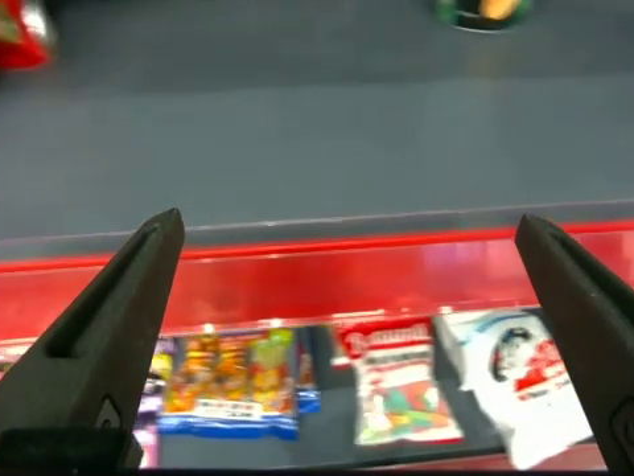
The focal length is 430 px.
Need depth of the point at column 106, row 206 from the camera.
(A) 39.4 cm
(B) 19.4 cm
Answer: B
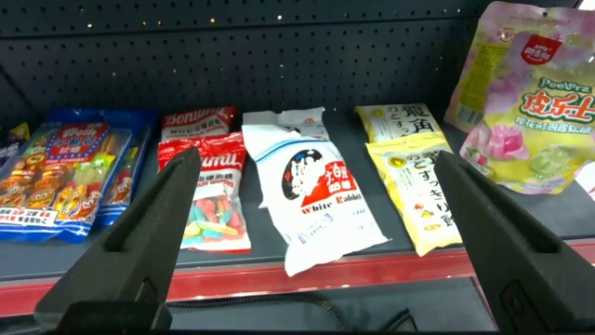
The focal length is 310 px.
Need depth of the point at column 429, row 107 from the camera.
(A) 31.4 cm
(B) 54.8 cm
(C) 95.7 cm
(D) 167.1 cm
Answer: B
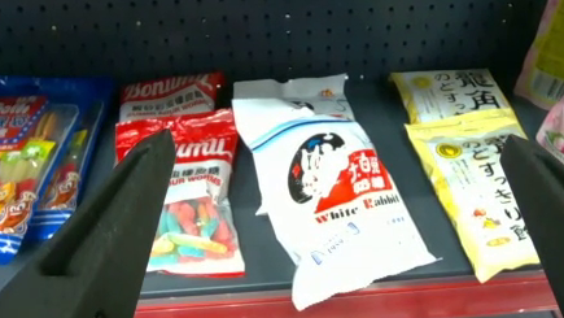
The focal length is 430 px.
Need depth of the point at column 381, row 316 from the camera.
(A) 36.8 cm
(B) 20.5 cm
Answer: A
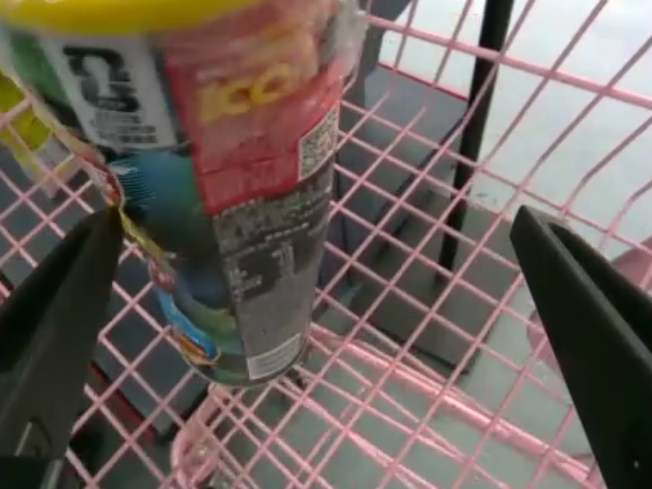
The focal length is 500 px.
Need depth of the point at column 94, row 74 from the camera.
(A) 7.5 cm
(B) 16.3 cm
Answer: A
